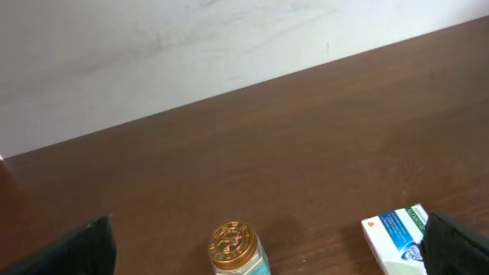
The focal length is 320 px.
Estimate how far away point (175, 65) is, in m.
0.597
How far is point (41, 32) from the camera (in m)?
0.543
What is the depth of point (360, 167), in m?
0.354
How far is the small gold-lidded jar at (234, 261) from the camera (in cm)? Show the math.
Real size ≈ 3.9 cm
Edges: (215, 269), (263, 249)
Size in pixels = √((263 − 215)² + (269 − 249)²) = 52 px
Depth = focal length × real size / size in pixels = 320 × 3.9 / 52 = 24.0 cm
